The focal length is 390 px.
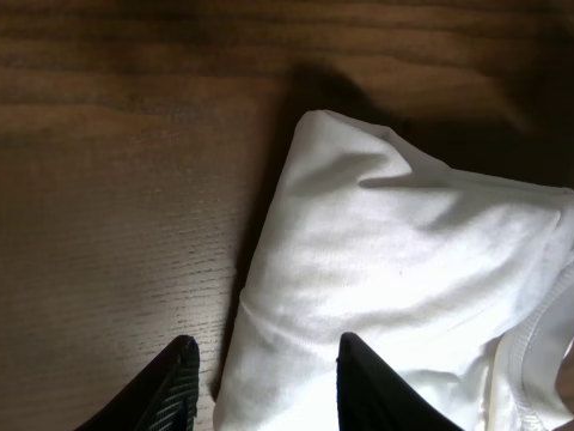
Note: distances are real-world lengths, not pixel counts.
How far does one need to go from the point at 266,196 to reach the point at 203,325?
0.263ft

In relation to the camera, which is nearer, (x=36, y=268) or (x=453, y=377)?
(x=36, y=268)

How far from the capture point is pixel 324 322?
0.600ft

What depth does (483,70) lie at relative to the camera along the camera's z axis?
0.23 m

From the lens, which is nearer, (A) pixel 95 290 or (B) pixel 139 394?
(B) pixel 139 394

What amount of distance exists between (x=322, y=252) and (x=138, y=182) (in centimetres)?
9.7

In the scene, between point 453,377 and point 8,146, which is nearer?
point 8,146

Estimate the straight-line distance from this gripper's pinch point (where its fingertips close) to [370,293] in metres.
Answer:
0.10

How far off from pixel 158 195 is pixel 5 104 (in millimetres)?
79

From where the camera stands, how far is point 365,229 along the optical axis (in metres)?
0.17

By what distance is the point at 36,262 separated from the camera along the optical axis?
18.5 cm

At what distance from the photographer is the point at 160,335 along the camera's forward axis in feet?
0.69

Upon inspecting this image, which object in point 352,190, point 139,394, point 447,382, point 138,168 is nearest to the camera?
point 139,394

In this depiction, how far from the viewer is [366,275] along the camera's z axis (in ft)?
0.59

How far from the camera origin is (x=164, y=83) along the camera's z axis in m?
0.18

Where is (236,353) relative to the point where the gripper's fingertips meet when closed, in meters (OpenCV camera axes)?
(-0.017, 0.034, 0.095)

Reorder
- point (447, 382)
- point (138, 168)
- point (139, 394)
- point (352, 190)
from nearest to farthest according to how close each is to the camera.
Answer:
point (139, 394) → point (352, 190) → point (138, 168) → point (447, 382)

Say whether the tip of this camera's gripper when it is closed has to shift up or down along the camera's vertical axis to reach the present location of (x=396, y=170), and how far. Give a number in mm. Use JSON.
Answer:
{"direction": "up", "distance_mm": 53}

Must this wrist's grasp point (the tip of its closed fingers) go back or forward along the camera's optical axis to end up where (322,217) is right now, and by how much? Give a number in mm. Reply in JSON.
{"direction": "forward", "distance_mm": 74}

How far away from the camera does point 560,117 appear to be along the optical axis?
9.68 inches

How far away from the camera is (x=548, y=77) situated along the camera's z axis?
0.24 metres

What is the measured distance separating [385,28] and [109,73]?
141 mm

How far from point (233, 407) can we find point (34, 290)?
0.12 m

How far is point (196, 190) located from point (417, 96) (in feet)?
0.43

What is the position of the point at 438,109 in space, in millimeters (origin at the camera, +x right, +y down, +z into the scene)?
(84, -59, 223)

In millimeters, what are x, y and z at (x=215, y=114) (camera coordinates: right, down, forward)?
(-36, -51, 192)

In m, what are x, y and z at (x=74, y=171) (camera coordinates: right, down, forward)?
(-0.103, -0.021, 0.181)
